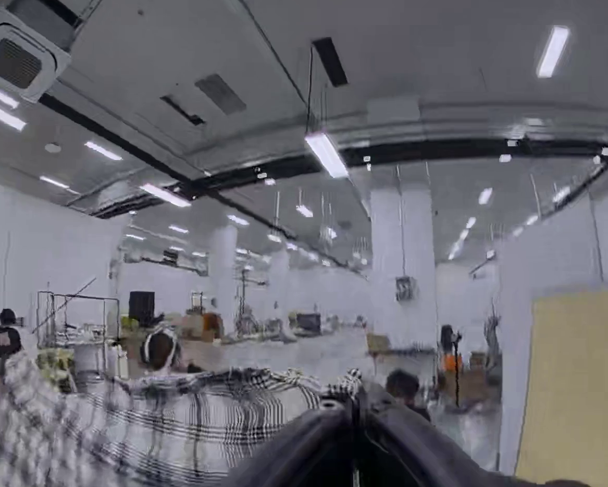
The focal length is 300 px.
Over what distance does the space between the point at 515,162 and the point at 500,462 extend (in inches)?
304.79

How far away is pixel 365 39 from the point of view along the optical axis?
12.777ft

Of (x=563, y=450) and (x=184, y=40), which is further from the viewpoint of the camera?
(x=184, y=40)

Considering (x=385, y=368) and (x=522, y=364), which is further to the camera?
(x=385, y=368)

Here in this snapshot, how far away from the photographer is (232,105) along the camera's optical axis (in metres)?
5.607

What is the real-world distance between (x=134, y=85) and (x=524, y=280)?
259.05 inches

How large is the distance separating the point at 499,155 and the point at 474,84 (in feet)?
5.867

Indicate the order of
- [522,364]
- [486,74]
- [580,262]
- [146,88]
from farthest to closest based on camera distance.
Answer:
[146,88] → [486,74] → [522,364] → [580,262]

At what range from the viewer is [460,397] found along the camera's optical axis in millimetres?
3410

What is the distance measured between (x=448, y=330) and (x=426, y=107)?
4462mm

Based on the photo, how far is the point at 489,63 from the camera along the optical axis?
150.36 inches

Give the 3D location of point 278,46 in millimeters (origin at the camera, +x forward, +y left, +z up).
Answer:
(4125, 525, 3144)

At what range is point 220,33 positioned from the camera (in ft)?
12.411

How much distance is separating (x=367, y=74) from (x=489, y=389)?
5.574 m

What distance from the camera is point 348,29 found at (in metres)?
3.719

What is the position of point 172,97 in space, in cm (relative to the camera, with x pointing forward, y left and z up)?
(522.5, 272.7, 290.9)

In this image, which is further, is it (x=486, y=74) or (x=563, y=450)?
(x=486, y=74)

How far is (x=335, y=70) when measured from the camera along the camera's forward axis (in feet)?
15.241

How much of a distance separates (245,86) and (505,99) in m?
5.087

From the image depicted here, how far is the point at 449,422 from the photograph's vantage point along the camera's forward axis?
270.8 cm

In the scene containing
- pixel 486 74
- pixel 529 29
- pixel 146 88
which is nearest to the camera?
pixel 529 29

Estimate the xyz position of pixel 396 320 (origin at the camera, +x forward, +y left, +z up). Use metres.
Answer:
(4.265, -1.393, -1.180)

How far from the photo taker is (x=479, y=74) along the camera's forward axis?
4.128 m
